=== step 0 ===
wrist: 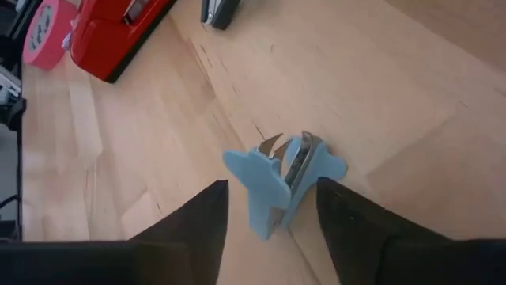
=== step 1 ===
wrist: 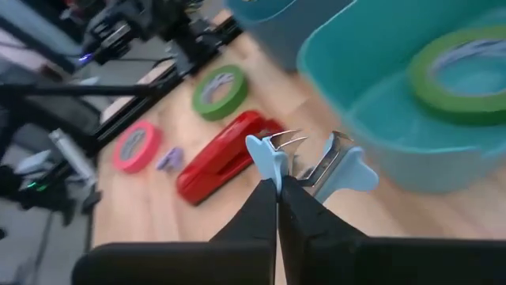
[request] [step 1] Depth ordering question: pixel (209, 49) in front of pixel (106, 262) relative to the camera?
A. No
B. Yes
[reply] A
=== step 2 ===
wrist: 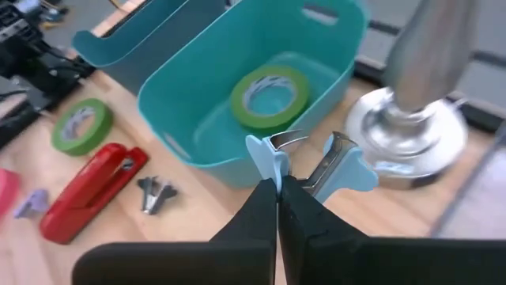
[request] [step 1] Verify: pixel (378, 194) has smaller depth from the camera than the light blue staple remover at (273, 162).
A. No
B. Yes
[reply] A
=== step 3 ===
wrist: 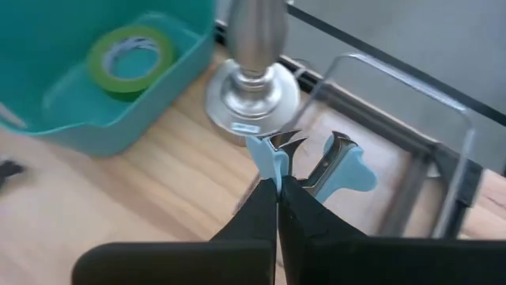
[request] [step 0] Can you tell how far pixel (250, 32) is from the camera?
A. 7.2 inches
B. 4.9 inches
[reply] A
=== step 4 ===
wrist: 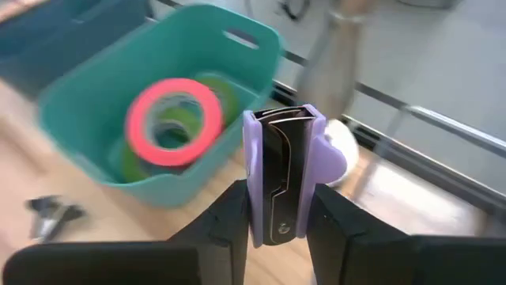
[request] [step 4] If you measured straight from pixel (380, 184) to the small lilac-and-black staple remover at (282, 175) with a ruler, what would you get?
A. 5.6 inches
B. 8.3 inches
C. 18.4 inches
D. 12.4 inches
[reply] D
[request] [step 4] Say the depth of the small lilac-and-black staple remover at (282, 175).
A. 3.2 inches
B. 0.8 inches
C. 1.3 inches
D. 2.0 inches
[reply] A
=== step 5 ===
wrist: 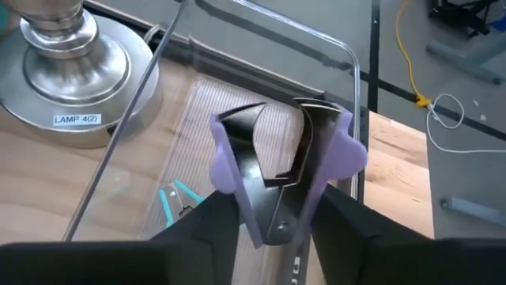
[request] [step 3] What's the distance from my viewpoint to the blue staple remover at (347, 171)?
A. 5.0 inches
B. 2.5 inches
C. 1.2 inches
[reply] A
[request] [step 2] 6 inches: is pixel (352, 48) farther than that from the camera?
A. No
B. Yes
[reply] B
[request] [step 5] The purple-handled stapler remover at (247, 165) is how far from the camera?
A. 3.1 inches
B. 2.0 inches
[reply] A
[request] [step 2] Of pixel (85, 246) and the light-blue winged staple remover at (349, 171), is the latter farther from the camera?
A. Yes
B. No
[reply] B
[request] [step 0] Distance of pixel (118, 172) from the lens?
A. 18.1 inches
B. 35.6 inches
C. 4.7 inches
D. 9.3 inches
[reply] D
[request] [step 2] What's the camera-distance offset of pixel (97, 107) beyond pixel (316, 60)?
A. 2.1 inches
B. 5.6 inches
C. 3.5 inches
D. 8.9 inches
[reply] C
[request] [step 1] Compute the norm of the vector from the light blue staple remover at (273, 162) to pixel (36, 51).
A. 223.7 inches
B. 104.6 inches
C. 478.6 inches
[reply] A
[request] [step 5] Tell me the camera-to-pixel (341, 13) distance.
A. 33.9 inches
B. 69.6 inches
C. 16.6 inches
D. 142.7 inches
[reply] B
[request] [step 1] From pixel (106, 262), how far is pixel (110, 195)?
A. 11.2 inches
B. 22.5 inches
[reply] B
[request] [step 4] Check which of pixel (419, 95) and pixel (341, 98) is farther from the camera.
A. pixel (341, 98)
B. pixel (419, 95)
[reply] B
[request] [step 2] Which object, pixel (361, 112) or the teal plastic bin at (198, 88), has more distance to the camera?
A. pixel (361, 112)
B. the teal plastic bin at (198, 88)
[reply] B
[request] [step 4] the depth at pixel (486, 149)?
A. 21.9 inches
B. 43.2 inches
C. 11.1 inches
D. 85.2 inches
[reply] C
